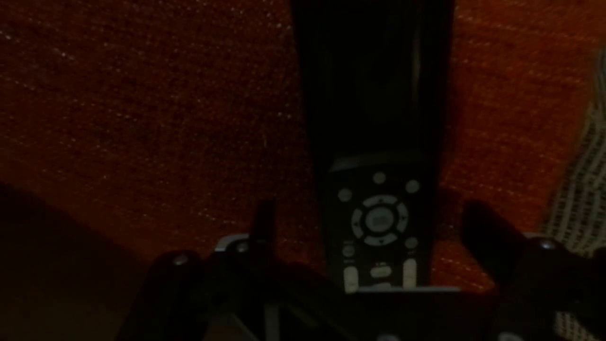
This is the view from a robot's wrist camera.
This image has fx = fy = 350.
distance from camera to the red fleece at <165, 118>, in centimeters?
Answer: 16.9cm.
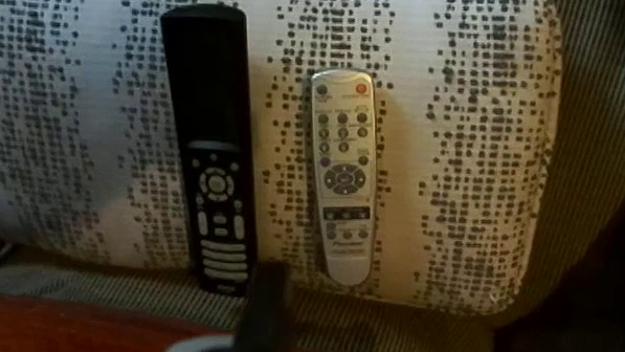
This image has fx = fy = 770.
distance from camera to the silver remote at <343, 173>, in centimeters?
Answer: 56.4cm.
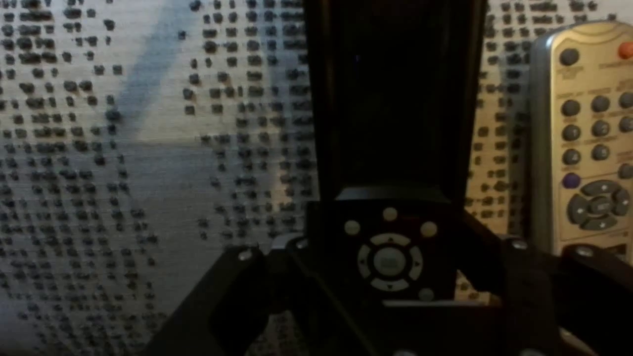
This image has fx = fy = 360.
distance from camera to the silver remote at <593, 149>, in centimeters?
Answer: 15.8cm.
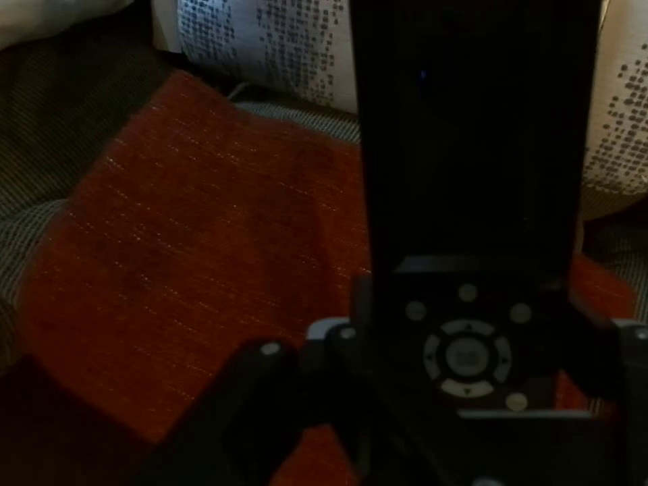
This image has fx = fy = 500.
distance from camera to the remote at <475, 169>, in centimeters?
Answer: 12.6cm.
